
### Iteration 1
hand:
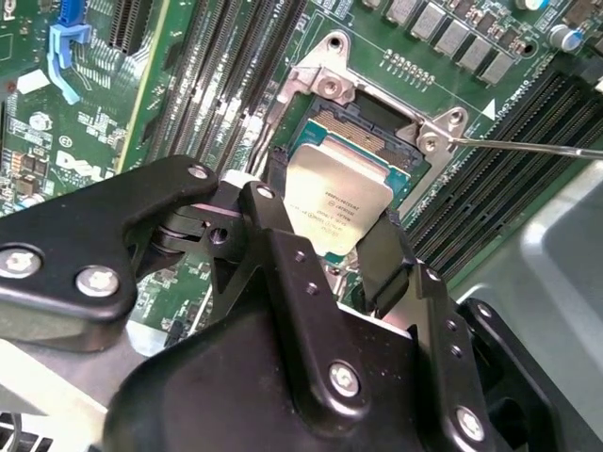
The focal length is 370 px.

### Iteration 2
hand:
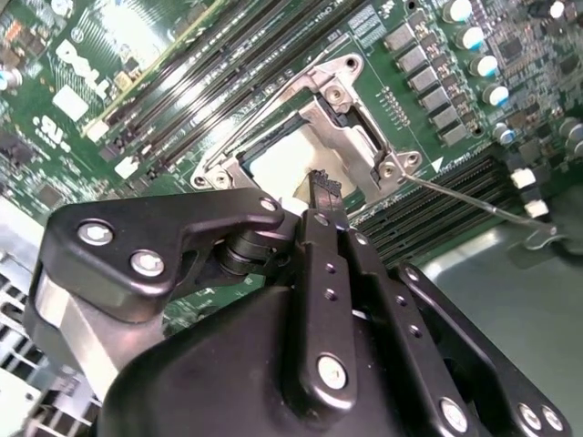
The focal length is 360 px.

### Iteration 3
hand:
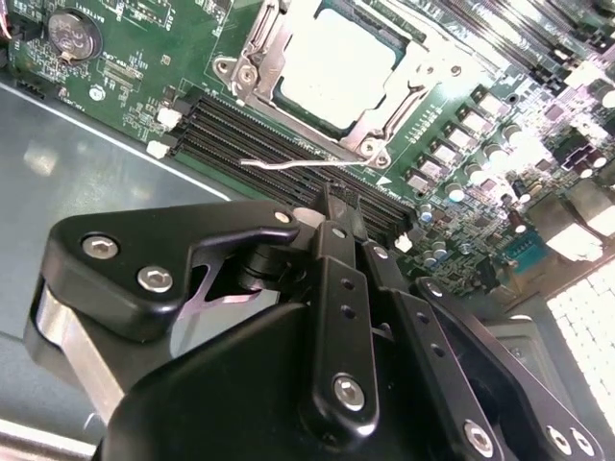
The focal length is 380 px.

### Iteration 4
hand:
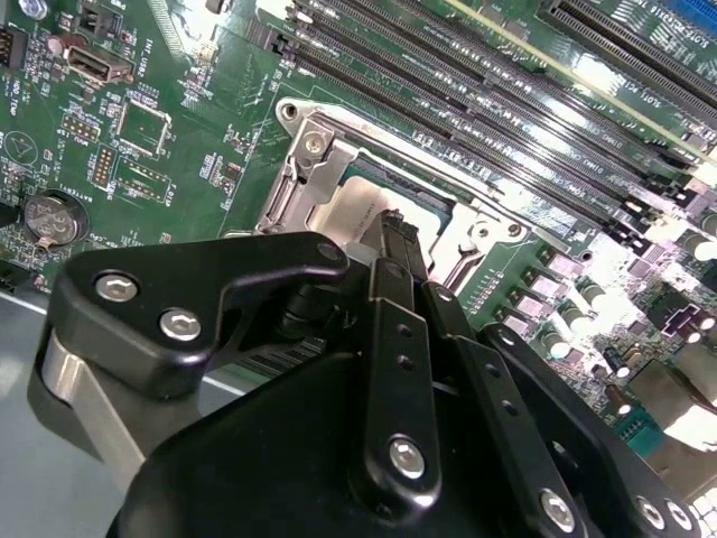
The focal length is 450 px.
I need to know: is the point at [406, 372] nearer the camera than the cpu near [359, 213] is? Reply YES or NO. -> YES
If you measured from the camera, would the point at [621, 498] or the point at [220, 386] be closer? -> The point at [621, 498]
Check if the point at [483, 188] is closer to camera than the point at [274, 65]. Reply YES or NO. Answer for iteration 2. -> NO
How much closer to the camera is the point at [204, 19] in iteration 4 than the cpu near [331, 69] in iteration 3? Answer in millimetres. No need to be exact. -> 28 millimeters
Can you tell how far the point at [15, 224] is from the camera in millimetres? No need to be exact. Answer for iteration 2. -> 225 millimeters
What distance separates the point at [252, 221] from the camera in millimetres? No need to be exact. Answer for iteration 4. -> 173 millimeters
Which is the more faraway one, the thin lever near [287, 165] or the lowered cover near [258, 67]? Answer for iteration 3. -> The thin lever
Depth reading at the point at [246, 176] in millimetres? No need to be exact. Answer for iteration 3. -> 219 millimeters
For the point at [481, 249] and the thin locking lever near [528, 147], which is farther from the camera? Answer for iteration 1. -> The point at [481, 249]
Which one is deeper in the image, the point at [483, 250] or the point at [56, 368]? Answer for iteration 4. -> The point at [483, 250]
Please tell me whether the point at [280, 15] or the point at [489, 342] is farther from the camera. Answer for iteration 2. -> The point at [280, 15]
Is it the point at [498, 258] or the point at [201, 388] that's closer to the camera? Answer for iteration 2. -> The point at [201, 388]
